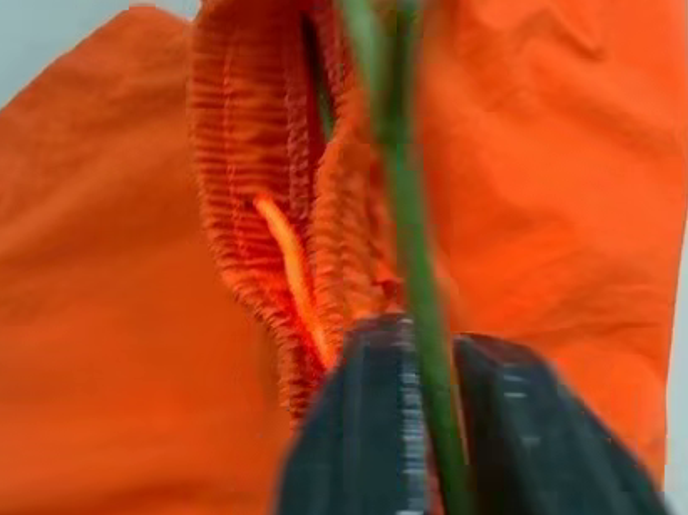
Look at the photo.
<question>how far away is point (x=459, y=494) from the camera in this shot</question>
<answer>3.1 inches, roughly.</answer>
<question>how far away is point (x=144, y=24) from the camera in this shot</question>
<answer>11.2 inches, roughly.</answer>
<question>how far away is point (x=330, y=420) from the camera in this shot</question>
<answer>2.6 inches, roughly.</answer>
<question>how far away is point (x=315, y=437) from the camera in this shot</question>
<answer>2.6 inches, roughly.</answer>
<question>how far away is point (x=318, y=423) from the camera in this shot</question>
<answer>2.6 inches, roughly.</answer>
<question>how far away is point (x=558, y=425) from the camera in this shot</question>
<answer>2.6 inches, roughly.</answer>
